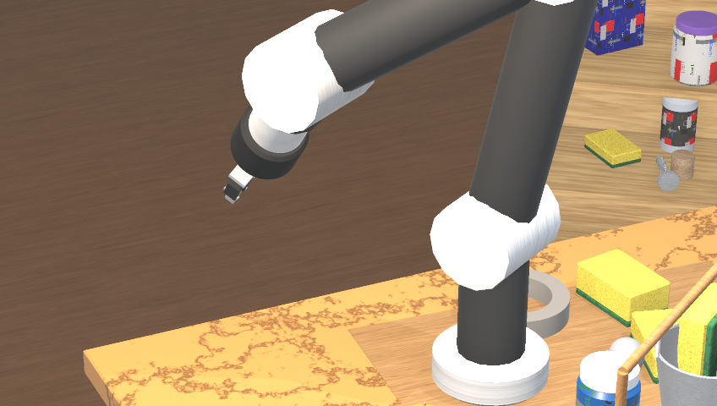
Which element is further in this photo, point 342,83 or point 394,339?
point 394,339

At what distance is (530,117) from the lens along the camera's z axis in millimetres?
2166

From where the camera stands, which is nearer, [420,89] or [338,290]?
[338,290]

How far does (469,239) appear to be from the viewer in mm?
2244

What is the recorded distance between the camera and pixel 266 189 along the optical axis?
4.629m

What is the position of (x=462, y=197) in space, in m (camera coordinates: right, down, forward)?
(0.102, -0.005, 2.260)

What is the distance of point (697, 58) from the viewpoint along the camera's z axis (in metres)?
3.990

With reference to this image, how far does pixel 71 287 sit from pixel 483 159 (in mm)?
2172

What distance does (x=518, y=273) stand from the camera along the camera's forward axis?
7.476 feet

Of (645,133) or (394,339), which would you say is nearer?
(394,339)

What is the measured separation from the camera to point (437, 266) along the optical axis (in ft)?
14.323

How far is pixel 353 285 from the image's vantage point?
14.105ft

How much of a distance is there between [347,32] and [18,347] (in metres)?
2.062

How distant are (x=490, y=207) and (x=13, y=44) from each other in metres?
3.158

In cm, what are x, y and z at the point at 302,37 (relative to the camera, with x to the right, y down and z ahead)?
(-5.3, -15.6, 218.6)

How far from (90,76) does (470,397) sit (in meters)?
2.901

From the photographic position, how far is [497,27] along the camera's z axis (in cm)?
534.0
